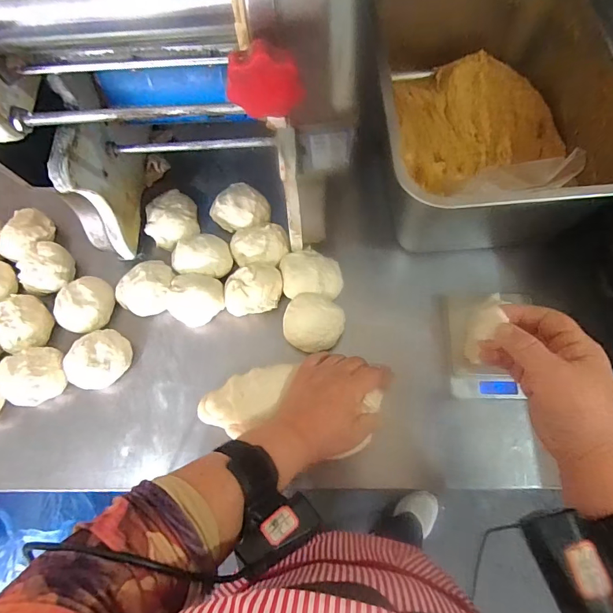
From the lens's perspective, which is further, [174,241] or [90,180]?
[174,241]

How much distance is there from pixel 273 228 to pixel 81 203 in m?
0.219

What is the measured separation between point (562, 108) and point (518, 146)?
0.231ft

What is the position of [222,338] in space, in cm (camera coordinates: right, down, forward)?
(-10.5, 3.9, 52.2)

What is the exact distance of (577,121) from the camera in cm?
50.9

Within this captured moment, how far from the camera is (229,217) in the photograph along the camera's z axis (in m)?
0.537

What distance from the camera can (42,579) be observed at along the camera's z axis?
0.826 feet

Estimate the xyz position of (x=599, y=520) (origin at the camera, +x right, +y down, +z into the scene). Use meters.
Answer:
(0.189, 0.138, 0.269)

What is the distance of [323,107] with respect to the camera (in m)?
0.299

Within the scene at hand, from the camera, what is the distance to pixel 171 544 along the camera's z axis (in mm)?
288

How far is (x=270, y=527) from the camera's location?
32.8 cm

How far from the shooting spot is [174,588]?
0.285 m

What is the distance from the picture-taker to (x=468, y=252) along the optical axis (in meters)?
0.524

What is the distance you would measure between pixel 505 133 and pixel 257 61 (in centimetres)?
44.4

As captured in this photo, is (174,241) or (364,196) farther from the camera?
(364,196)

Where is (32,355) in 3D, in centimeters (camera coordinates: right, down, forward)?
(-30.8, 5.6, 46.8)

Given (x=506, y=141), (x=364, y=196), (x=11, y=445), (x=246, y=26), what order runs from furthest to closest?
(x=364, y=196) > (x=506, y=141) > (x=11, y=445) > (x=246, y=26)

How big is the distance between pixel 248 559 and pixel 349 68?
362 millimetres

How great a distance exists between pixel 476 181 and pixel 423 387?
0.242 meters

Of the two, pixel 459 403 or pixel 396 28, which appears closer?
pixel 459 403

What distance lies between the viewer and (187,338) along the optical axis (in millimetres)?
521

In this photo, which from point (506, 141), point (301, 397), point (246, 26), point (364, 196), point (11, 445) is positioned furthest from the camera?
point (364, 196)

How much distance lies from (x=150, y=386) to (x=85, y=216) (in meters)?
0.212
